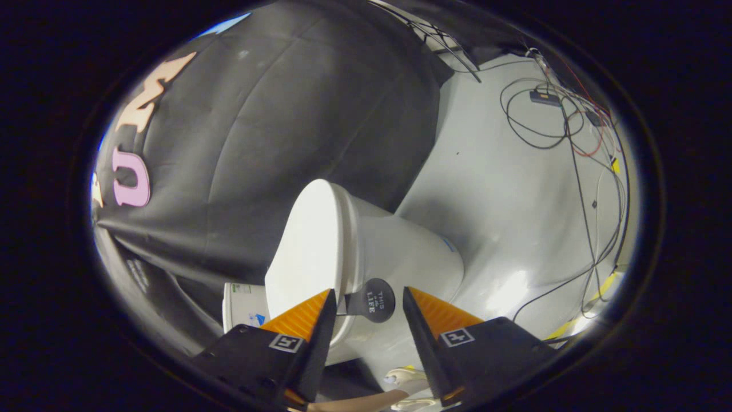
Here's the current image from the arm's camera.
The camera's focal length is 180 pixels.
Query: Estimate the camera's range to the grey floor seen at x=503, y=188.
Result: 10.2 inches
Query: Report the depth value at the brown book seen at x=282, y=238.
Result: The camera can't see the brown book from here.
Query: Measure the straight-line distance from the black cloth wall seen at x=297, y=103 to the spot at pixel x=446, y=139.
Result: 13.8 inches
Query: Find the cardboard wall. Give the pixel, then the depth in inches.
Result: I can't tell, because I don't see any cardboard wall.
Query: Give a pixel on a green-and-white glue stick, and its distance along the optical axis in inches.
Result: I don't see a green-and-white glue stick.
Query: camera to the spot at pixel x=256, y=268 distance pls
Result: 20.8 inches
